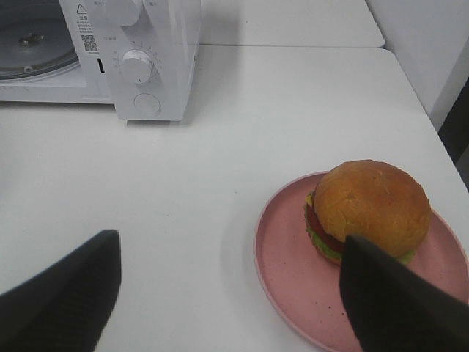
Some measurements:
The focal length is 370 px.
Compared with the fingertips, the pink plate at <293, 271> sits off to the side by 6.2 cm right.
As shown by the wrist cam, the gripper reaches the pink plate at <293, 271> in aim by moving down.
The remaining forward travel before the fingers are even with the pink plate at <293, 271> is 19.8 cm.
